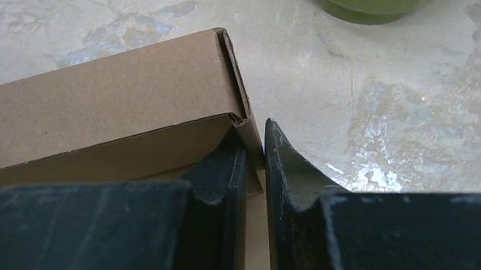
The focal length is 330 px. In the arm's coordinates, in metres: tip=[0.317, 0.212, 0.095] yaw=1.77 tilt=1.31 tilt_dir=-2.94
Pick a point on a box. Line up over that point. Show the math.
Box: at (137, 115)
Where the gripper would land: (256, 128)
Error right in the image ~ -0.029 m
Error up in the image ~ -0.017 m (measured in the arm's xy plane; from this camera angle, the point appears above the landing spot)
Image right, in the arm's axes = (cos(yaw), sin(yaw)) = (cos(1.77), sin(1.77)) = (-0.198, 0.980)
Image up, in the arm's axes = (-sin(yaw), cos(yaw)) = (-0.980, -0.198)
Move = error right * image right + error up * image up = -0.029 * (-0.198, 0.980) + (-0.017) * (-0.980, -0.198) = (0.022, -0.025) m
Target = tip + move = (0.317, 0.212) + (0.022, -0.025) = (0.339, 0.187) m
Distance to move = sqrt(0.022**2 + (-0.025)**2) = 0.033 m
Lined up before moving (within 0.02 m)? 0.033 >= 0.02, so no
